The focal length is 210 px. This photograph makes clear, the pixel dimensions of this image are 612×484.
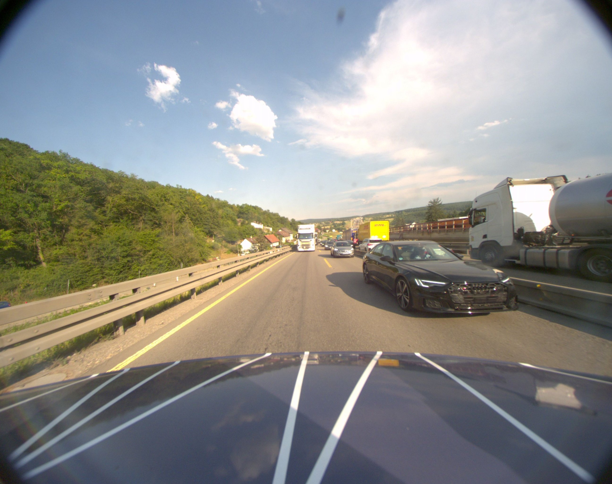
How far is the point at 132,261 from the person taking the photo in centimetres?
4616

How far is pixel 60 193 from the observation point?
3823 cm

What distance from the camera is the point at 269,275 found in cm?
1059

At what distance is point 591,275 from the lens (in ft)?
21.3

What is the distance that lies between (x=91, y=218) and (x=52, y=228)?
10608 millimetres

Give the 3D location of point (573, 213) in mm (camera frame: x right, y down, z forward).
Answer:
(8631, -1016, 6956)

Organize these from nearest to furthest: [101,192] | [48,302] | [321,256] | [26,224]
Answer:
[321,256]
[48,302]
[26,224]
[101,192]

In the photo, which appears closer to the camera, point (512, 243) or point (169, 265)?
point (512, 243)

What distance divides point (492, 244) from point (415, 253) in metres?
6.52

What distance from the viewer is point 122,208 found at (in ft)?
185

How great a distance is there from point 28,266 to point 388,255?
66039mm

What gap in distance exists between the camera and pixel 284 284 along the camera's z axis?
8.33 meters

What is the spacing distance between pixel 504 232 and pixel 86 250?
68530 millimetres

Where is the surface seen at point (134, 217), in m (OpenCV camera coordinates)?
(-50.35, -8.00, 62.78)

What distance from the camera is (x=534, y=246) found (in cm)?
967

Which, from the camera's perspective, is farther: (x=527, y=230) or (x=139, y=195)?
(x=139, y=195)

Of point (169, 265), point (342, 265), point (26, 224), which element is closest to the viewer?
point (342, 265)

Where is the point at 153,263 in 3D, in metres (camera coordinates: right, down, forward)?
(-35.64, 4.53, 49.95)

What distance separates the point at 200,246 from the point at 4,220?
123ft

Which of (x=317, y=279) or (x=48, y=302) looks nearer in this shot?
(x=317, y=279)

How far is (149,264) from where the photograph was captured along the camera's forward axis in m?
48.0

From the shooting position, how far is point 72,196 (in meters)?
41.5

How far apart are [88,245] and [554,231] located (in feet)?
197
